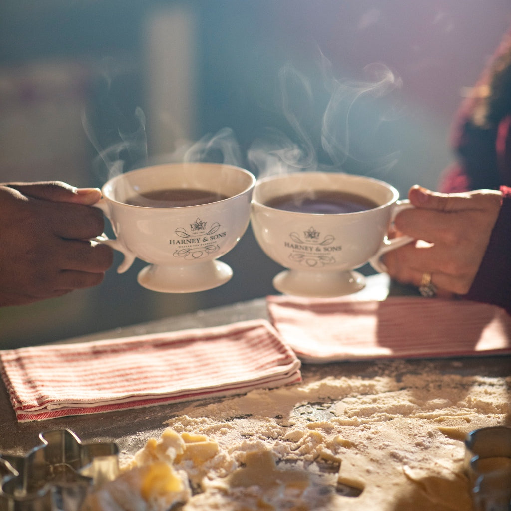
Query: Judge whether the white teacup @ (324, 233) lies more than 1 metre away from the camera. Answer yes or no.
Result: No.
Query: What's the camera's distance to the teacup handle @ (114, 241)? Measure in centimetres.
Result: That's 60.7 centimetres.
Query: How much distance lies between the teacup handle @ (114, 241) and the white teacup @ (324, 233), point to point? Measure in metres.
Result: Somewhere around 0.149 metres.
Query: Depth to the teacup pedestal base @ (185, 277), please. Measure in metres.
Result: About 0.615 metres from the camera.
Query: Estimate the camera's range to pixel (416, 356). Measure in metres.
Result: 0.658 metres or so.
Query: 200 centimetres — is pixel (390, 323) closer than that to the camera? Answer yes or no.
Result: Yes.
